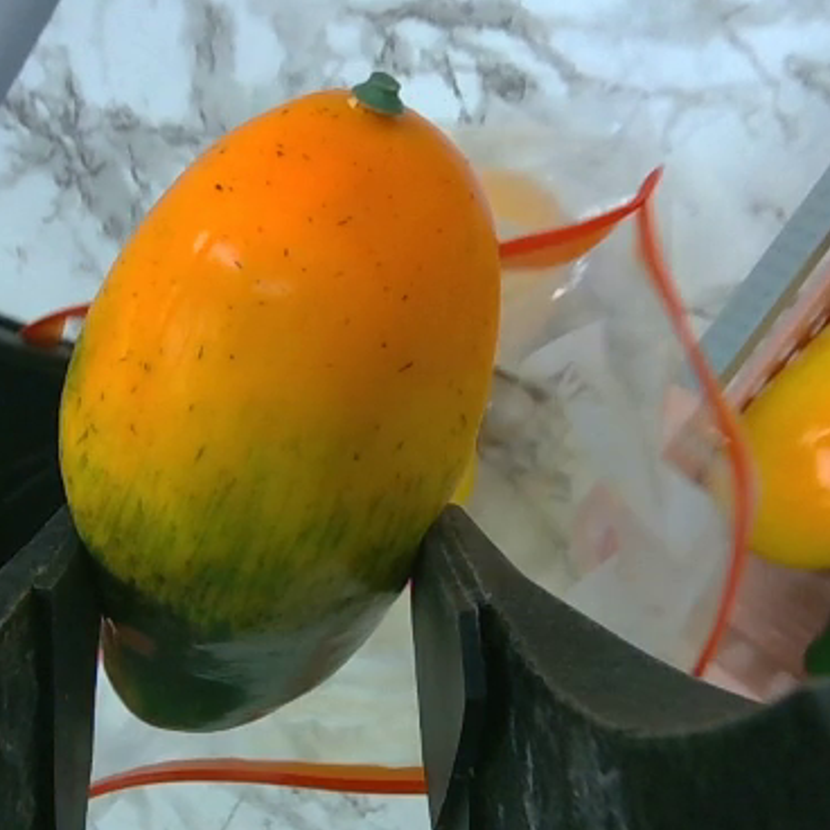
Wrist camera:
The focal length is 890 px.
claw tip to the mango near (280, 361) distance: 5.1 centimeters
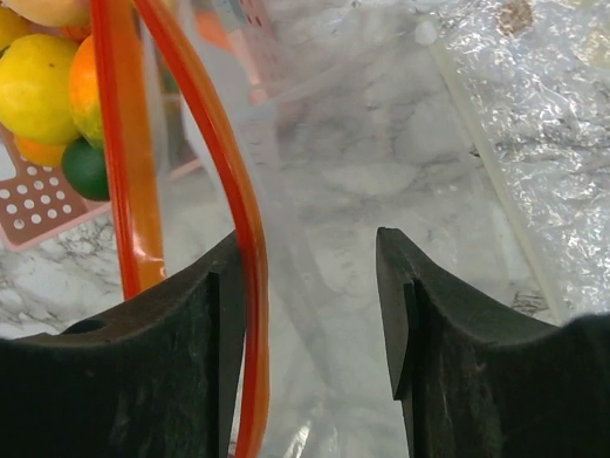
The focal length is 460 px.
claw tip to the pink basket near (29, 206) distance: 38.2 centimeters
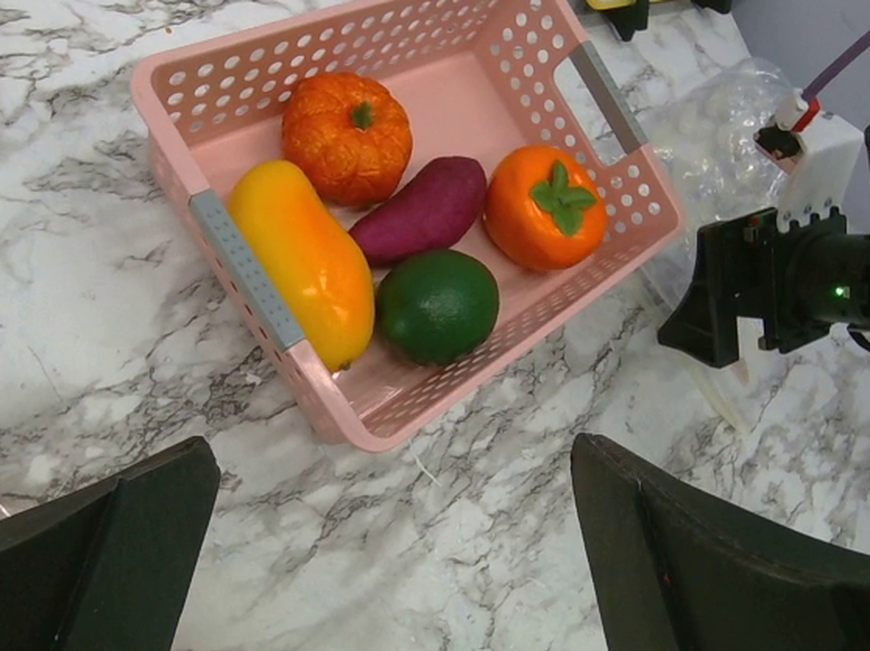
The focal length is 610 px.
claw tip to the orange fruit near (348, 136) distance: 25.0 centimeters
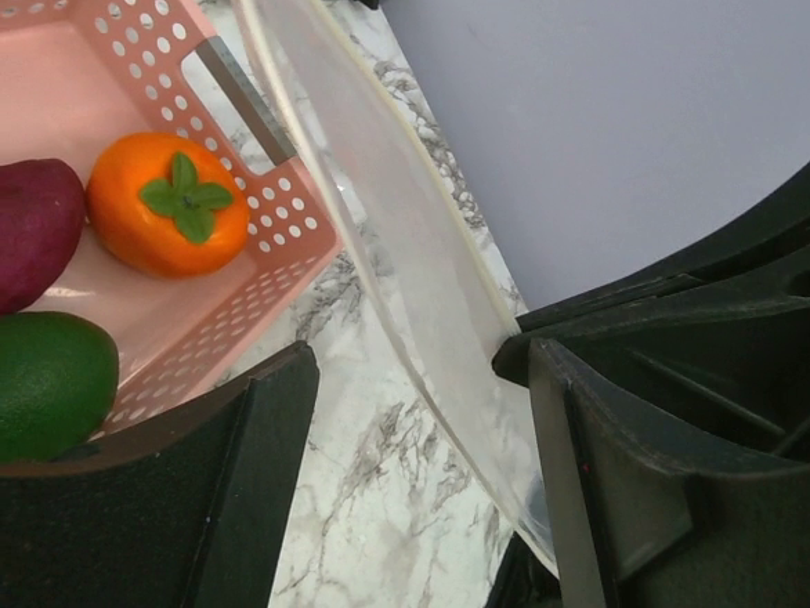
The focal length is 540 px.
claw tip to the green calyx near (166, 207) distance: 20.4 centimeters
